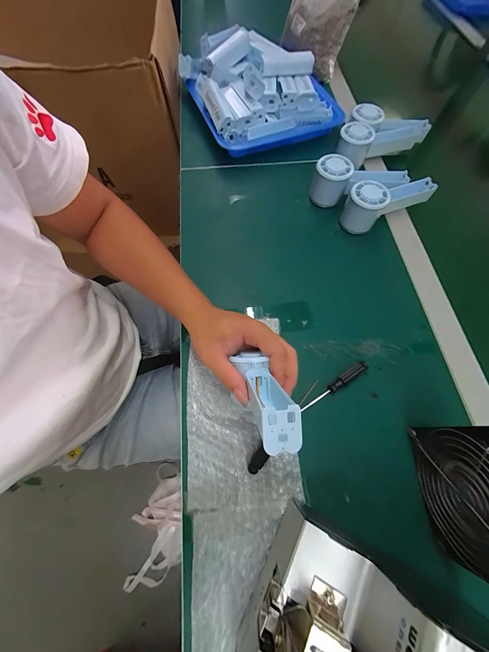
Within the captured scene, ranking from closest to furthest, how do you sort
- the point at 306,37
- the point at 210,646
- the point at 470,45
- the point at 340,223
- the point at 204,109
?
the point at 210,646 < the point at 340,223 < the point at 204,109 < the point at 306,37 < the point at 470,45

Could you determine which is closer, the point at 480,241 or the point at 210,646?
the point at 210,646

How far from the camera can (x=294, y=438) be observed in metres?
0.164

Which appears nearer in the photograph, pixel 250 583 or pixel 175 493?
pixel 250 583

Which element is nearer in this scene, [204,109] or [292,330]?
[292,330]

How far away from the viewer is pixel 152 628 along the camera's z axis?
72.6 centimetres

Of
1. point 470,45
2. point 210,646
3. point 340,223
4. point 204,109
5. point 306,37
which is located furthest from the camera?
point 470,45

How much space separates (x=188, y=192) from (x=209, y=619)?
1.973 ft

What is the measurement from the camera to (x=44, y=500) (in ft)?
2.809

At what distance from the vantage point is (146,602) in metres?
0.759

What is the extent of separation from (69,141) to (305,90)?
451 millimetres

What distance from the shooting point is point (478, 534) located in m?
0.211

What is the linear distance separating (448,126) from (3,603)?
1621mm

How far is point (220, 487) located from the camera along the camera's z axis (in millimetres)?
272

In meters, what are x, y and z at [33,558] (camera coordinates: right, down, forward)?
(-0.633, 0.700, 0.751)

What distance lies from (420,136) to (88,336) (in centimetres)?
65.3

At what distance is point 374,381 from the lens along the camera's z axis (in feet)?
1.047

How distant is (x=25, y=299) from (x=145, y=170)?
0.461m

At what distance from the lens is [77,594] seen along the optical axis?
731mm

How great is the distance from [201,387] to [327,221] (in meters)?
0.340

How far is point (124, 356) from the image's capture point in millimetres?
400

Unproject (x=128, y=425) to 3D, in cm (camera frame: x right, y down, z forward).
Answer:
(-19.6, 16.9, 42.3)

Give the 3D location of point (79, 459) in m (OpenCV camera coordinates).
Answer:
(-0.272, 0.221, 0.413)
